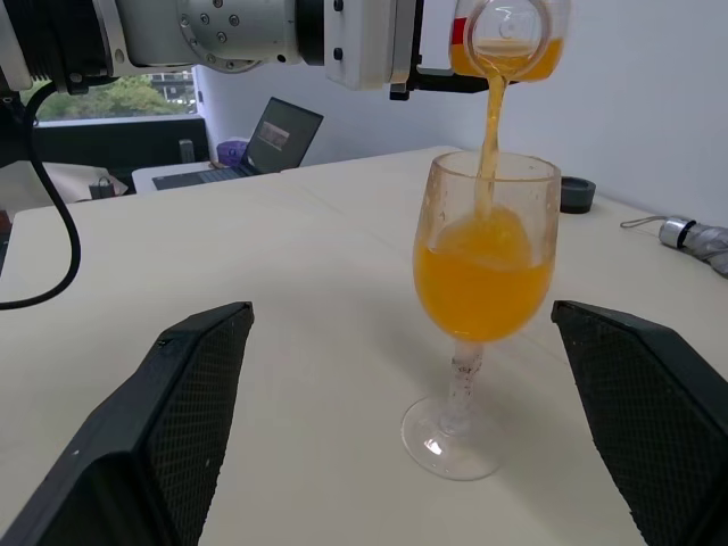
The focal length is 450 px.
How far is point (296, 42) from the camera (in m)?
0.26
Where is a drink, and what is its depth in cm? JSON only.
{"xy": [479, 283], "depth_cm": 21.3}
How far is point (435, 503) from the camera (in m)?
0.24
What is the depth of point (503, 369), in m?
0.34
